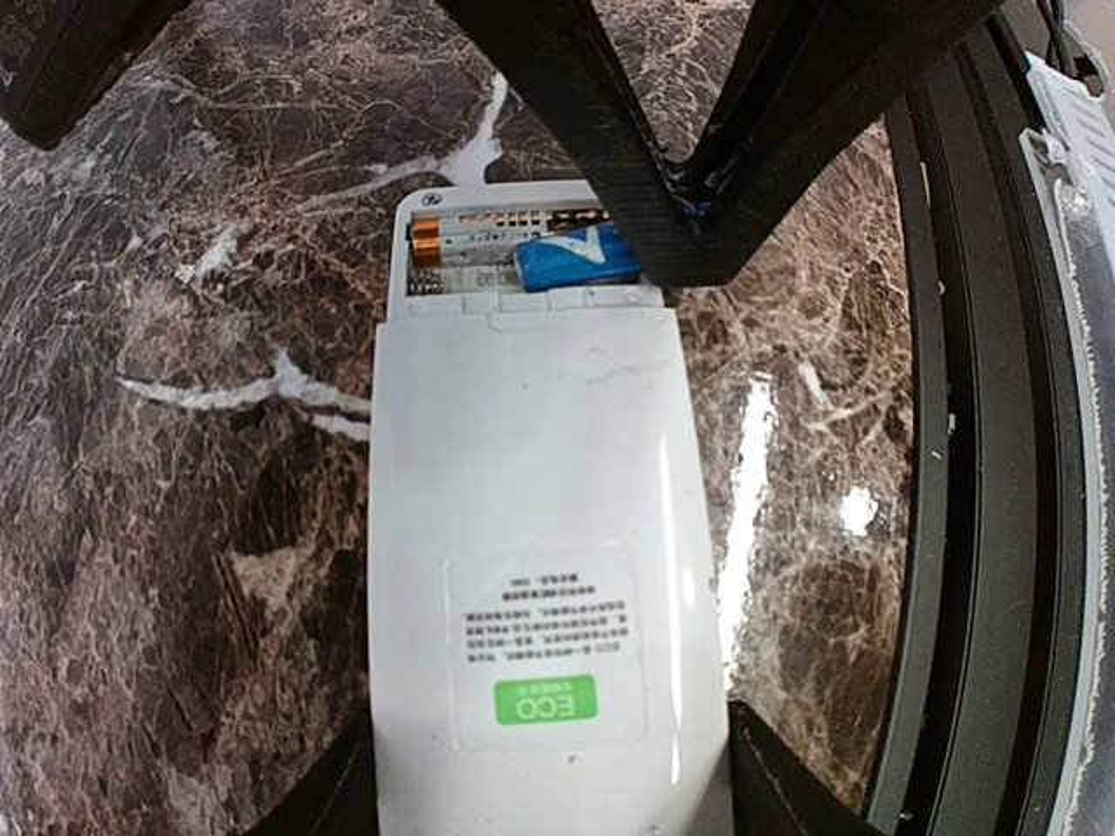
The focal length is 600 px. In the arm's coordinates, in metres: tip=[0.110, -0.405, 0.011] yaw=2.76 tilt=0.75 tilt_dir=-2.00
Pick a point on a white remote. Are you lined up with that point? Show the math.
White remote: pixel (533, 593)
Spot straight below the gripper: (556, 736)
Error right in the image ≈ -0.003 m
Error up in the image ≈ 0.025 m
Image right, in the arm's axes = (cos(yaw), sin(yaw)) = (cos(2.76), sin(2.76)) = (-0.928, 0.372)
Image up, in the arm's axes = (-sin(yaw), cos(yaw)) = (-0.372, -0.928)
Move = error right · image right + error up · image up = -0.003 · (-0.928, 0.372) + 0.025 · (-0.372, -0.928) = (-0.007, -0.024) m
Goal = tip + move = (0.110, -0.405) + (-0.007, -0.024) = (0.103, -0.429) m
Distance to move = √((-0.007)² + (-0.024)²) = 0.025 m
Lined up (within 0.02 m)? 0.025 ≥ 0.02, so no
